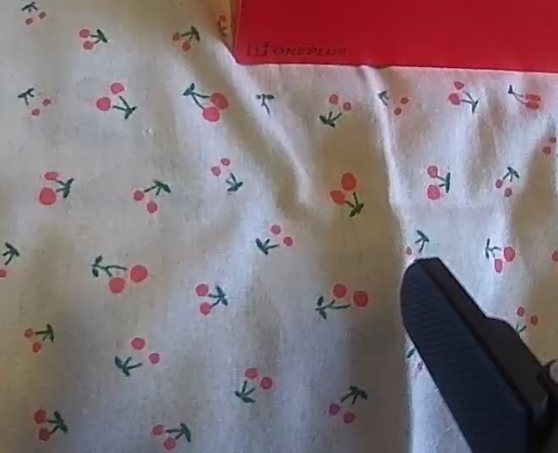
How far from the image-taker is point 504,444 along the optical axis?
0.079 m

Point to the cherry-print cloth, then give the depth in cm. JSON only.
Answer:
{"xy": [42, 124], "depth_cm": 18.3}

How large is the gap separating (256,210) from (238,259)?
1.9 centimetres

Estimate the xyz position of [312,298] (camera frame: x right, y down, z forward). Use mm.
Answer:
(12, 25, 186)

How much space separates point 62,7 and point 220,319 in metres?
0.146

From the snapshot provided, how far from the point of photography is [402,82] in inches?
8.51

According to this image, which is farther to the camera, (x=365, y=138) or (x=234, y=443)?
(x=365, y=138)

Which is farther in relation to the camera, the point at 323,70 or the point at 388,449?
the point at 323,70

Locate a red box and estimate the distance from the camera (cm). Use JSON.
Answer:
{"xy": [415, 21], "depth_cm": 19.2}

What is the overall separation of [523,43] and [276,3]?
0.117m

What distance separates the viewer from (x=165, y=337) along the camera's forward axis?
0.170m

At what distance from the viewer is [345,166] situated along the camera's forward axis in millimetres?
203

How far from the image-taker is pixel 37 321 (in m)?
0.163

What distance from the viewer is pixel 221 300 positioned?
0.585 ft

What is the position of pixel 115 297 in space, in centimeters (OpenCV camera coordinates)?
(-5.3, 2.5, 17.0)

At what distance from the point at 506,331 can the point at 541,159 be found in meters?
0.148

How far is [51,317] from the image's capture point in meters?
0.164

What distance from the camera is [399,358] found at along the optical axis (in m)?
0.181

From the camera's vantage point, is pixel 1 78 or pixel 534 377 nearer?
pixel 534 377
